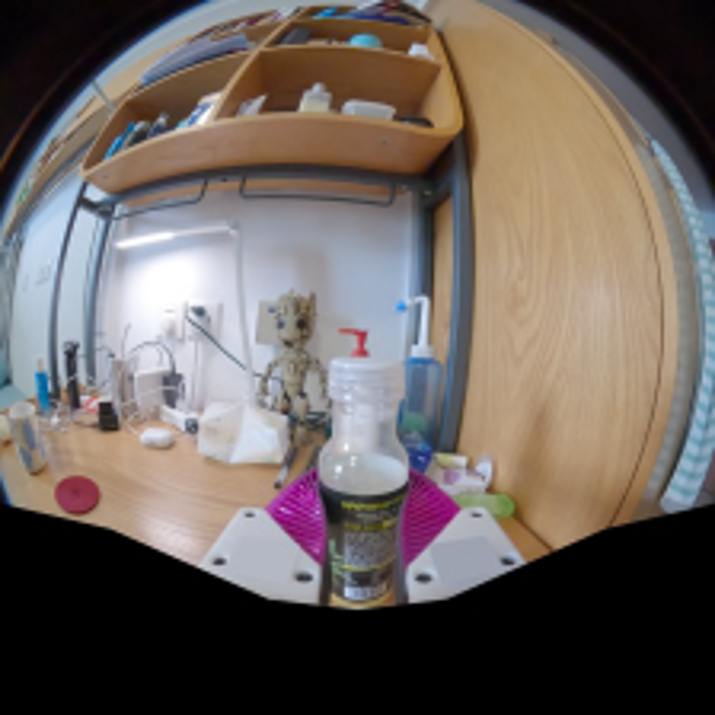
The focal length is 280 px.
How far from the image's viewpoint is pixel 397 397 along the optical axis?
0.135 meters

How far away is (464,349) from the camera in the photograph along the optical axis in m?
0.412

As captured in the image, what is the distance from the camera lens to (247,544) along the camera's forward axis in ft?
0.229

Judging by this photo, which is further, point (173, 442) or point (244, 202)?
point (244, 202)

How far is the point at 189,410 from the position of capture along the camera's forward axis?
21.80 inches

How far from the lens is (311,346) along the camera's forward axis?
599 mm

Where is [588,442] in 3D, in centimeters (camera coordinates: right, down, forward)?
(20.9, 7.9, 17.7)

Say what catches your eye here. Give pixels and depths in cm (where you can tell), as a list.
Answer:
- wooden shelf [272, 113]
- small tree-like figurine [288, 352]: 44.8 cm
- wooden panel [560, 288]: 22.7 cm
- white cloth [237, 432]: 36.9 cm
- clear plastic water bottle [365, 480]
- wooden table [145, 505]: 20.2 cm

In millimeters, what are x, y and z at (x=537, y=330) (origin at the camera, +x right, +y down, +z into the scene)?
(200, -29, 265)

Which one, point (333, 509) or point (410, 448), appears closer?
point (333, 509)

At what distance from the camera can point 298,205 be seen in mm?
556

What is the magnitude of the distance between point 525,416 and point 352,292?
43.5cm

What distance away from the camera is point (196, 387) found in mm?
561

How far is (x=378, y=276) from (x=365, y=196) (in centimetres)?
19.4

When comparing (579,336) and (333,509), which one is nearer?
(333,509)

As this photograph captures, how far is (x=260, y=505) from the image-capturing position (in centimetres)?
27.0

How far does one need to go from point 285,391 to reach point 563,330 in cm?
42.2

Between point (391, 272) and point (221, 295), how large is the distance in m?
0.382
